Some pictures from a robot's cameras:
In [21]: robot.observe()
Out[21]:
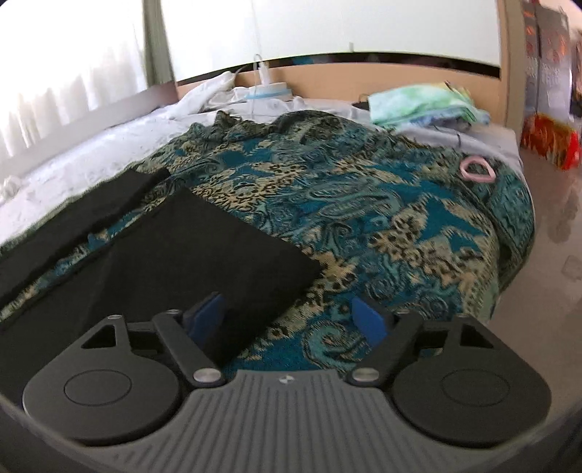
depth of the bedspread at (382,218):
211 millimetres.
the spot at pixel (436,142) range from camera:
333 millimetres.
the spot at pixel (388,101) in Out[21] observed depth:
417 millimetres.
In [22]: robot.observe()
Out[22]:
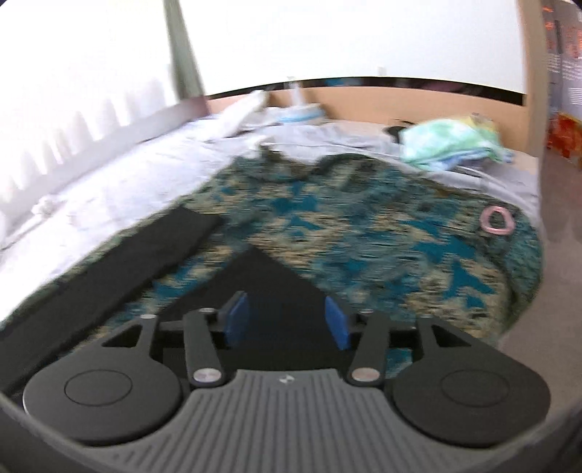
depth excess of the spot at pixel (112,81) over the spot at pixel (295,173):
660 millimetres.
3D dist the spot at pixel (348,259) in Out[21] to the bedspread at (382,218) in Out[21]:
53 millimetres.
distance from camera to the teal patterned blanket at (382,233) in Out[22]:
315 millimetres.
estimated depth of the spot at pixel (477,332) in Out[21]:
68 millimetres.
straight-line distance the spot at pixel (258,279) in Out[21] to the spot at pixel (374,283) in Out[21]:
74 millimetres.
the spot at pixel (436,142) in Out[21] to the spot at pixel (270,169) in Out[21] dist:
239 millimetres.
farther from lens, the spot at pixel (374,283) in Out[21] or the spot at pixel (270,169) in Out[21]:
The spot at pixel (270,169) in Out[21].
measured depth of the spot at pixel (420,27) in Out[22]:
447 millimetres.
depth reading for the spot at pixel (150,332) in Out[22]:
73 millimetres.
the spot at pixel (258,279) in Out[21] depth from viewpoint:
176 millimetres.
